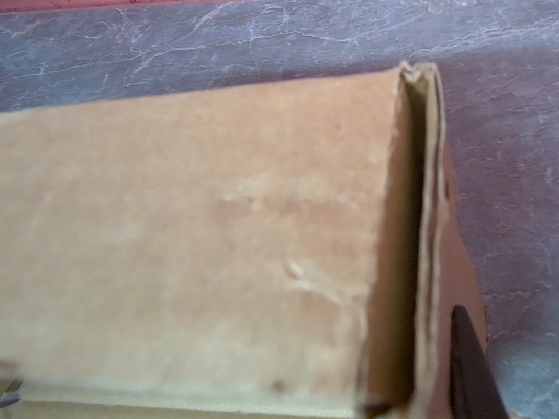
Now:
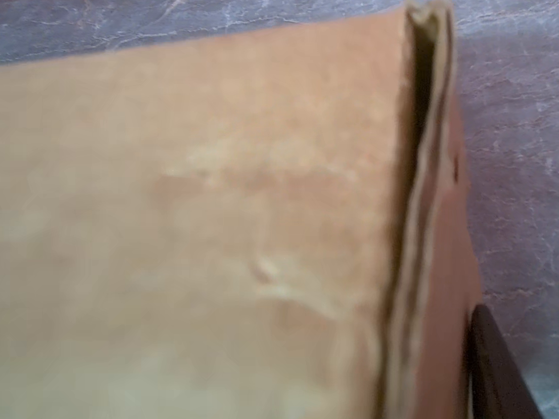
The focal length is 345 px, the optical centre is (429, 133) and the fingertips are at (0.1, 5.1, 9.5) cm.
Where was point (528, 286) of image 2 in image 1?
[526, 288]
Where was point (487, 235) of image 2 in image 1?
[489, 239]
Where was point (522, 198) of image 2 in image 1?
[522, 205]
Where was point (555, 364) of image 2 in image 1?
[549, 360]
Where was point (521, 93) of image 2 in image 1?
[524, 105]
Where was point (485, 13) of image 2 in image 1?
[491, 28]
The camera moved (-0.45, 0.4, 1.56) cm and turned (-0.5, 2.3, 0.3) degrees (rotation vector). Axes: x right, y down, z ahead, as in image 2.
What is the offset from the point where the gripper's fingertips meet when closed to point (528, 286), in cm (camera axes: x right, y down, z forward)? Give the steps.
In image 1: (526, 288)
Lens distortion: small
Corrected for the turn = (526, 288) rotated by (0.5, -2.3, -0.3) degrees = (512, 282)
Parallax in x = 512 − 528 = -16 px
Pixels from centre = 512 − 429 = 83 px
Depth = (focal length × move right − pixels from centre × move ahead) ÷ parallax = (345 × (-0.45) − 83 × 1.56) ÷ (-16) = (-155.25 − 129.48) ÷ (-16) = -284.73 ÷ (-16) = 17.8 cm
Right of the camera ≈ 5.1 cm
Down from the camera ≈ 7.4 cm
From the fingertips = (right, down, depth) − fingertips = (5.1, 7.4, 17.8) − (0.1, 5.1, 9.5) = (5.0, 2.3, 8.3) cm
Is that point where the fingertips would close? no
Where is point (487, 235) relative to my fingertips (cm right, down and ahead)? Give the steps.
In image 1: (489, 239)
Lens distortion: small
Corrected for the turn = (489, 239) rotated by (0.5, -2.3, -0.3) degrees = (475, 235)
Parallax in x = 475 − 487 = -12 px
Pixels from centre = 475 − 429 = 46 px
Depth = (focal length × move right − pixels from centre × move ahead) ÷ parallax = (345 × (-0.45) − 46 × 1.56) ÷ (-12) = (-155.25 − 71.76) ÷ (-12) = -227.01 ÷ (-12) = 18.9 cm
Right of the camera ≈ 3.2 cm
Down from the camera ≈ 5.2 cm
From the fingertips = (right, down, depth) − fingertips = (3.2, 5.2, 18.9) − (0.1, 5.1, 9.5) = (3.1, 0.1, 9.4) cm
Is that point where the fingertips would close? no
